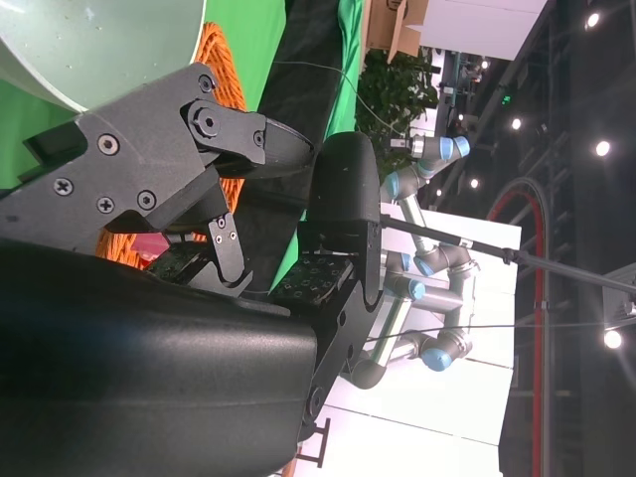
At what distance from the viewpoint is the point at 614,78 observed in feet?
11.549

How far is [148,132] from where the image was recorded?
0.099 meters

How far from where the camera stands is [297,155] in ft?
0.527

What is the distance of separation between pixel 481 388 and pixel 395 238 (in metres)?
0.824

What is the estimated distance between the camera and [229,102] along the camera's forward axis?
0.421m

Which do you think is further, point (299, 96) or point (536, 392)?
point (536, 392)

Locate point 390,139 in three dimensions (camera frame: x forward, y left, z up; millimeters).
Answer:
(1303, -224, 331)

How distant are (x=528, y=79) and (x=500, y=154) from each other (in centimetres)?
102.6

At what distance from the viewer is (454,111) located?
19.327 ft

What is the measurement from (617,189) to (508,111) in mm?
2349

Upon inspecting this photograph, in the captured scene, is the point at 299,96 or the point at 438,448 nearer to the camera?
the point at 299,96

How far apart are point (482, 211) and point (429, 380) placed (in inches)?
166.49

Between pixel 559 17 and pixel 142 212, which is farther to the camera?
pixel 559 17

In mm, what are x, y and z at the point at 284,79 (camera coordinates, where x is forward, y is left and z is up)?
(1091, 110, 447)

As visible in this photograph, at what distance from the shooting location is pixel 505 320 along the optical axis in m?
1.877

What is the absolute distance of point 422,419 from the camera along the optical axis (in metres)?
1.821

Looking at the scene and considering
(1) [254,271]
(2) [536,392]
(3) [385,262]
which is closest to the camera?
(1) [254,271]

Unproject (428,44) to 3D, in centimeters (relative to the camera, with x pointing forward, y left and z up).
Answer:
(260.9, -71.6, 131.6)

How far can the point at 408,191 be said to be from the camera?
5.574 feet

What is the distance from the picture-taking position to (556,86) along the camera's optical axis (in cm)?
438.5

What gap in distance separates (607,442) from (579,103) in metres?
3.179

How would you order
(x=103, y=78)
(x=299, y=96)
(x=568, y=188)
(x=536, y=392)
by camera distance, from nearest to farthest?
(x=103, y=78)
(x=299, y=96)
(x=536, y=392)
(x=568, y=188)

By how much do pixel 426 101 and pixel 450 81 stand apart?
6.257ft
